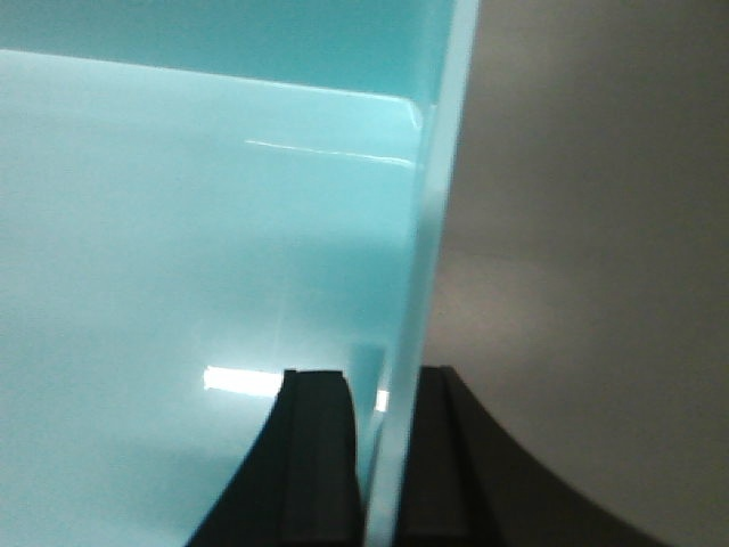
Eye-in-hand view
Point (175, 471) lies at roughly 7 inches from the camera.
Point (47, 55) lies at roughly 8 inches from the camera.
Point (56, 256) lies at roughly 8 inches from the camera.
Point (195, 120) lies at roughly 8 inches from the camera.
